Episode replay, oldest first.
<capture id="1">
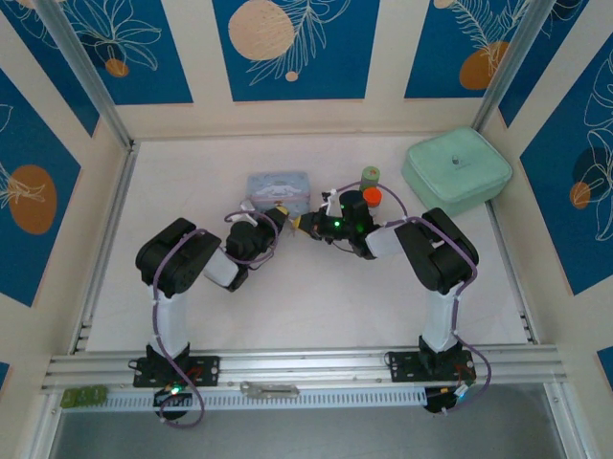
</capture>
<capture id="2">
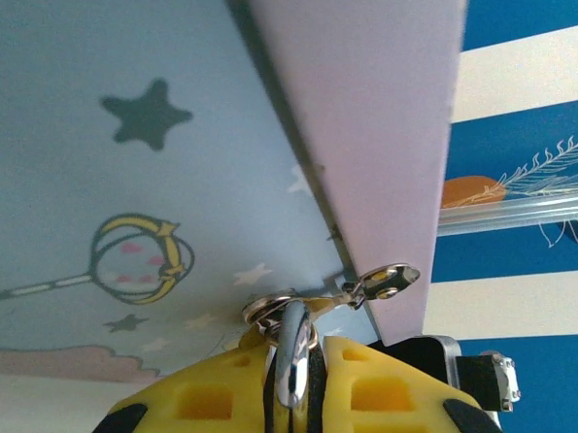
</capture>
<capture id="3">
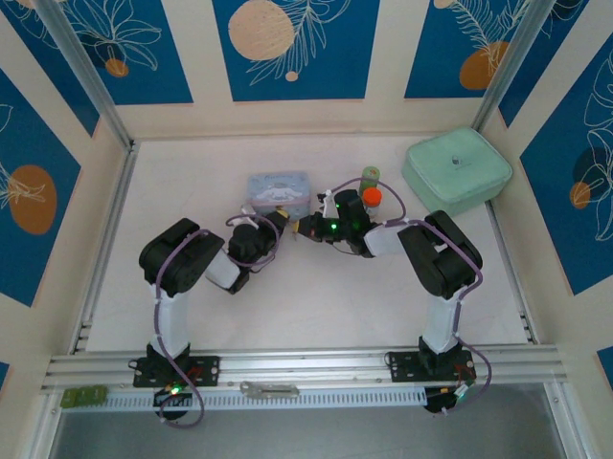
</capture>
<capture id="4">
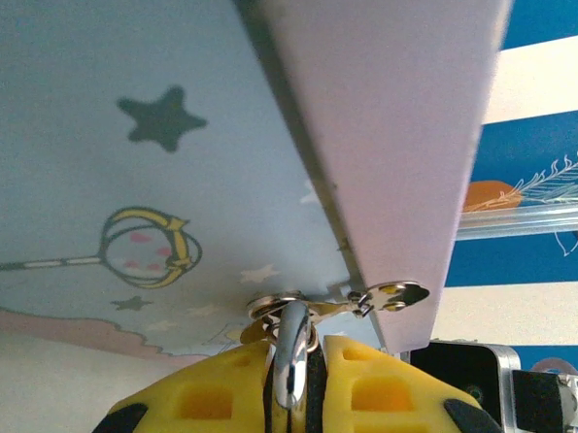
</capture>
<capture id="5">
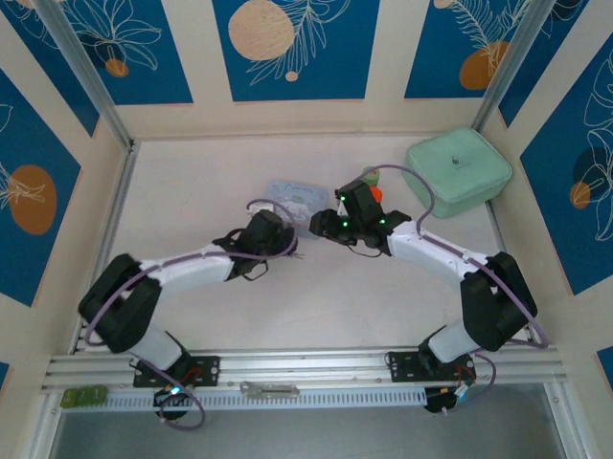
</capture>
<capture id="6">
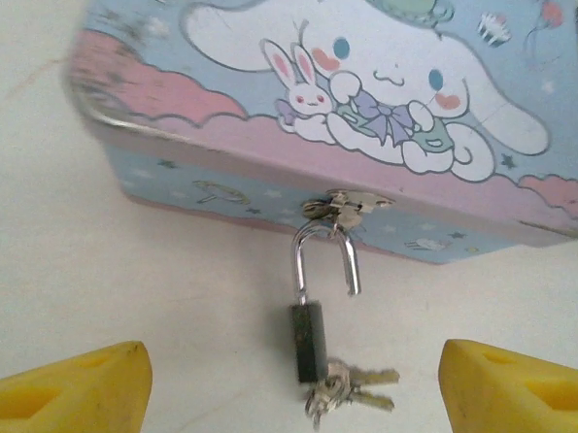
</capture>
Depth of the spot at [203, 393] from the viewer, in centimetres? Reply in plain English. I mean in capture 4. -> The range from the camera to the spot at [203, 393] is 7.1 cm.
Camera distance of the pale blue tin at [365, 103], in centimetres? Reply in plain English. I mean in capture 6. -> In camera coordinates, the pale blue tin at [365, 103] has a depth of 11.8 cm.
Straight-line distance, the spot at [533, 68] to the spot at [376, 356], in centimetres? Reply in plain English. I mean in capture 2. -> Going straight from the spot at [533, 68] to the spot at [376, 356] covers 53.4 cm.
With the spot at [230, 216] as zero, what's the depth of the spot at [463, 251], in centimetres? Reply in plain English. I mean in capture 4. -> The extra depth of the spot at [463, 251] over the spot at [230, 216] is 71.7 cm.
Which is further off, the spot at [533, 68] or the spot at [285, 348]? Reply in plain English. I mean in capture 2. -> Of the spot at [533, 68] and the spot at [285, 348], the one farther from the camera is the spot at [533, 68].
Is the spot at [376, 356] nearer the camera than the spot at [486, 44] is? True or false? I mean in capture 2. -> True
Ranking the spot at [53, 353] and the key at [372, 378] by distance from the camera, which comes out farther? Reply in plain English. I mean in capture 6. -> As for the spot at [53, 353] and the key at [372, 378], the farther away is the key at [372, 378].
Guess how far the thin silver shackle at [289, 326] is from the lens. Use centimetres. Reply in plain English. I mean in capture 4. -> The estimated depth of the thin silver shackle at [289, 326] from the camera is 7.0 cm.
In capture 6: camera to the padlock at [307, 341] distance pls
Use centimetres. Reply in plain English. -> From the lens, the padlock at [307, 341] is about 13.8 cm away.
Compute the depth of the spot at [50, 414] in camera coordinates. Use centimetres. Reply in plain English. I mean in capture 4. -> Looking through the camera, the spot at [50, 414] is about 9.7 cm away.
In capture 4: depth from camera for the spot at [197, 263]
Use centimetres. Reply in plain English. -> The range from the camera to the spot at [197, 263] is 6.3 cm.
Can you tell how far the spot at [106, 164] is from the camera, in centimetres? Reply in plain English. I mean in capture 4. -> The distance between the lens and the spot at [106, 164] is 4.1 cm.
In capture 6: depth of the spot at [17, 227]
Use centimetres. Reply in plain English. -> The distance between the camera and the spot at [17, 227] comes out to 15.0 cm.
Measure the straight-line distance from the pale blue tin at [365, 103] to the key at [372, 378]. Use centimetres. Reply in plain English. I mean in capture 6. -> The distance from the pale blue tin at [365, 103] to the key at [372, 378] is 12.1 cm.
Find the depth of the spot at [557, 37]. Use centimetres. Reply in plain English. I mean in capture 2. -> From where the picture was taken, the spot at [557, 37] is about 43.7 cm away.
